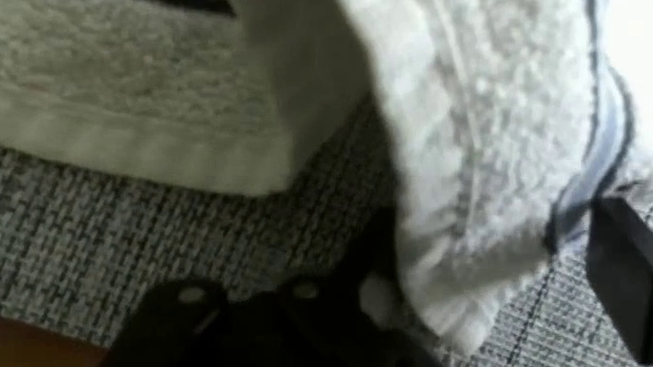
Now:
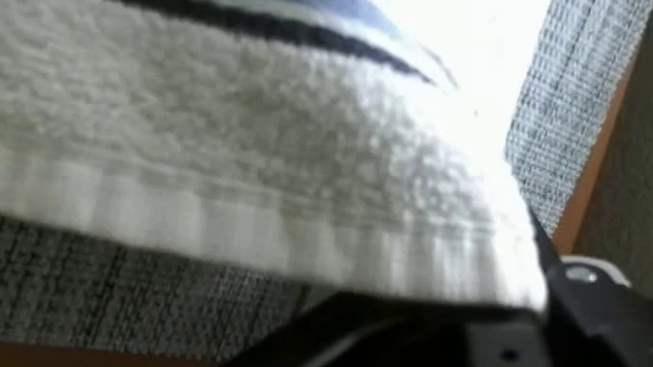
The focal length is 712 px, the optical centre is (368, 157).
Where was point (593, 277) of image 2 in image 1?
on the gripper
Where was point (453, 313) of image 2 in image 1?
on the gripper
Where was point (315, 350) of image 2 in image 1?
on the gripper
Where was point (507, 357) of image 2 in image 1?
on the gripper
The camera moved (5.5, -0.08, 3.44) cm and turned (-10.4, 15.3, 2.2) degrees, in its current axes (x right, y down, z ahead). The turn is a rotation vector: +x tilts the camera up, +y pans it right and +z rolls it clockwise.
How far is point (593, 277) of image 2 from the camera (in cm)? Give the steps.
Same point in image 1: it moves with the camera, so can't triangulate
Estimated depth ~ 12.8 cm
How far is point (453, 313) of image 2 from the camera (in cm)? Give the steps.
Same point in image 1: it moves with the camera, so can't triangulate
Estimated depth ~ 11.5 cm
